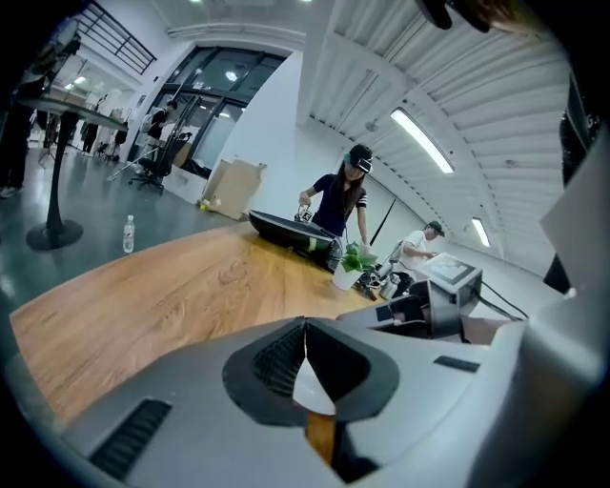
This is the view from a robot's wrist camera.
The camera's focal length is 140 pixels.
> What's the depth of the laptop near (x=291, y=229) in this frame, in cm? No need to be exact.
60 centimeters.
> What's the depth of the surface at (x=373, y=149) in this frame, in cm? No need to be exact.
258 centimeters.
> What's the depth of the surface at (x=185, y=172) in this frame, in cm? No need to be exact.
220 centimeters.
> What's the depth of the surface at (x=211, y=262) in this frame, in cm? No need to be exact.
30 centimeters.
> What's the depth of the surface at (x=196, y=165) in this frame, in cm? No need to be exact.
246 centimeters.
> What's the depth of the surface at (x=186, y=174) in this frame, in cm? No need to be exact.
221 centimeters.
